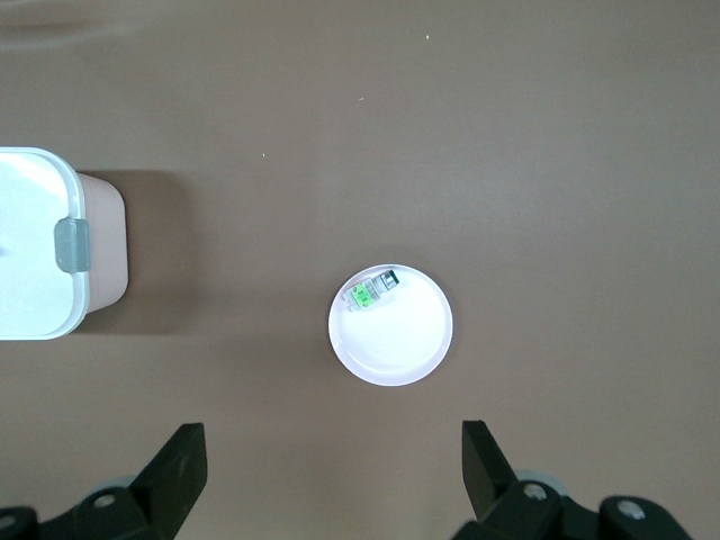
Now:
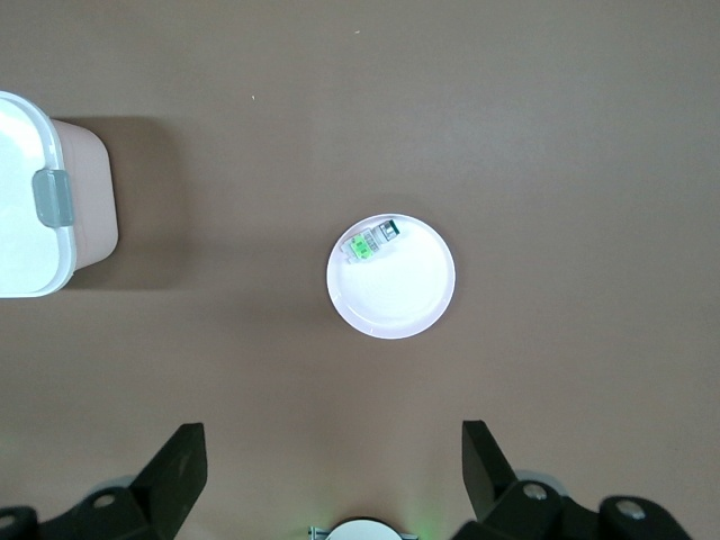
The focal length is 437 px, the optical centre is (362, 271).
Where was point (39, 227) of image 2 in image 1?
[57, 272]
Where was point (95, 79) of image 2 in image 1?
[117, 137]
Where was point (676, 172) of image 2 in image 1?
[659, 228]
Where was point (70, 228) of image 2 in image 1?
[85, 274]
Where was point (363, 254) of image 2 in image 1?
[364, 303]
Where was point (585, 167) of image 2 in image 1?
[574, 222]
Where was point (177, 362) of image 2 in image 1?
[177, 408]
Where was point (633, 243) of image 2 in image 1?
[623, 294]
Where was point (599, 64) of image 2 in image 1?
[581, 130]
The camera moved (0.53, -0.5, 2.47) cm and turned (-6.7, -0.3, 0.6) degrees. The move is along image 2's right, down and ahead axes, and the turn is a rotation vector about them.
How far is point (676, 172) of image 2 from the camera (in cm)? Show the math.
Same point in image 1: (659, 228)
Lens distortion: small
Without the rotation = (659, 228) rotated by (6.7, 0.3, -0.6) degrees = (667, 172)
Shift in x = 667 - 676 = -9 px, too small to triangulate
Estimated depth ≈ 58.9 cm
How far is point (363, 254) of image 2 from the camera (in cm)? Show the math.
Same point in image 1: (364, 303)
Lens distortion: small
Without the rotation = (364, 303) rotated by (6.7, 0.3, -0.6) degrees = (366, 252)
Shift in x = 366 - 363 = 3 px, too small to triangulate
Estimated depth ≈ 61.3 cm
